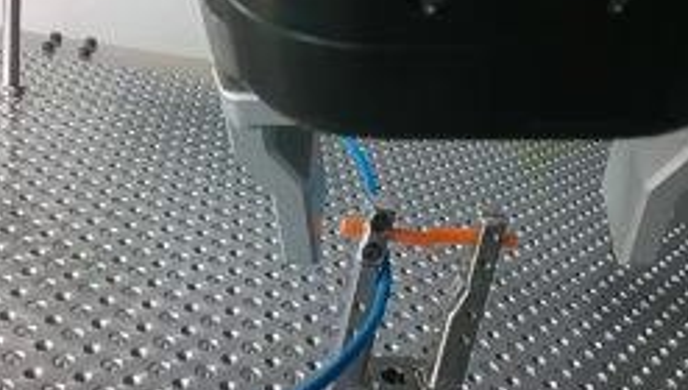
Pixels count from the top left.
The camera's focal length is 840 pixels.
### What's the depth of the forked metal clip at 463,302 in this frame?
roughly 18.6 centimeters

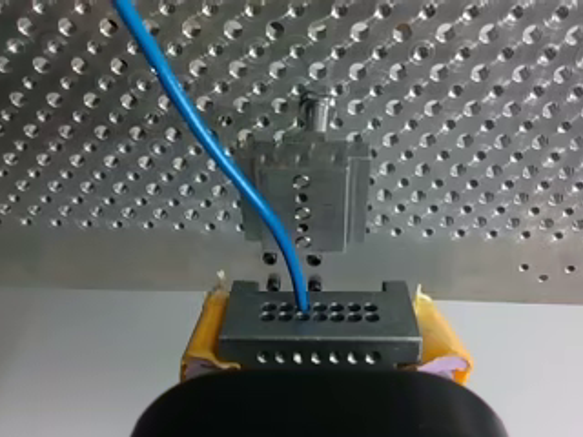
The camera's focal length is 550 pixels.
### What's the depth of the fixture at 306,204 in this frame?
roughly 19.6 centimeters

